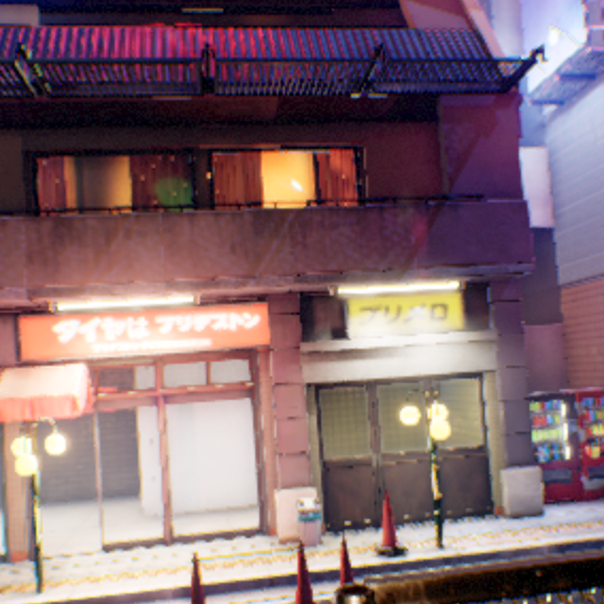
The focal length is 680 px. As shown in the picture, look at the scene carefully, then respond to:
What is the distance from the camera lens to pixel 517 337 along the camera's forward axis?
12.1 m

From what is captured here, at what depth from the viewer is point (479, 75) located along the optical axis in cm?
1182

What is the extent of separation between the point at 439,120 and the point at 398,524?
22.9 ft

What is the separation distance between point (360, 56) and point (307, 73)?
1993 millimetres

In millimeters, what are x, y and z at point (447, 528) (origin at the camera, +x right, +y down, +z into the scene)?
(2477, 3856, 11298)

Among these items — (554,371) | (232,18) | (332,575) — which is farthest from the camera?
(554,371)

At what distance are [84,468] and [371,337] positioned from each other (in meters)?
9.17

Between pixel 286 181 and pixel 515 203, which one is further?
pixel 286 181

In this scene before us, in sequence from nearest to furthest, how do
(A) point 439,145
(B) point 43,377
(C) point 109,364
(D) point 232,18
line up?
(B) point 43,377 < (C) point 109,364 < (A) point 439,145 < (D) point 232,18

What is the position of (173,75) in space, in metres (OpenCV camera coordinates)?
(-2.05, -3.60, 11.15)

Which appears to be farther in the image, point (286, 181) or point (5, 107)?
point (286, 181)

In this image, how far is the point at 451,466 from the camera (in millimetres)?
11851

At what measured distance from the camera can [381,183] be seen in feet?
41.0

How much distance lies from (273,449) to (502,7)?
1354cm

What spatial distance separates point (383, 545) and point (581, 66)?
446 inches

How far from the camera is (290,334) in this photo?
11568mm

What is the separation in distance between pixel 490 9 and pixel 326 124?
807 centimetres

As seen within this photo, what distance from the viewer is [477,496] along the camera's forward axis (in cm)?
1185

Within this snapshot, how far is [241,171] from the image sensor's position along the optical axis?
12.6m

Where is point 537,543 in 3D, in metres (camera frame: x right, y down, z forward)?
(3.53, 3.63, 9.96)

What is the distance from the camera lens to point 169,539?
11536mm

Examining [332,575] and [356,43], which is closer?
[332,575]

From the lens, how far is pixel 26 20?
45.4ft
